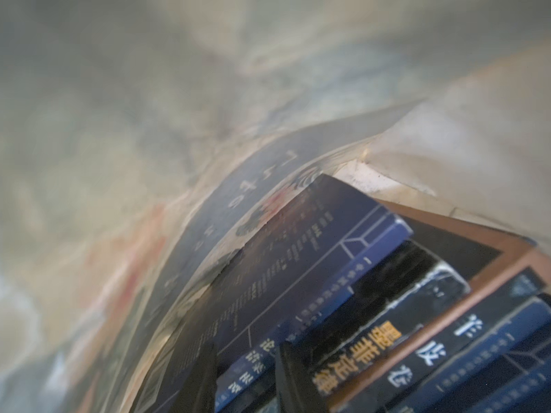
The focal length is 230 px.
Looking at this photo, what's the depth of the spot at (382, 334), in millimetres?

88 millimetres.

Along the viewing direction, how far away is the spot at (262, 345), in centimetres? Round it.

9 centimetres.

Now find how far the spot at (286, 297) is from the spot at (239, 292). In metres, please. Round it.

0.03 metres.

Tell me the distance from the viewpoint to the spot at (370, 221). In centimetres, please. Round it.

10 centimetres.

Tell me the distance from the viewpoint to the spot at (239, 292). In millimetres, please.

114 millimetres.

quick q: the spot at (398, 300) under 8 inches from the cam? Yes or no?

Yes.

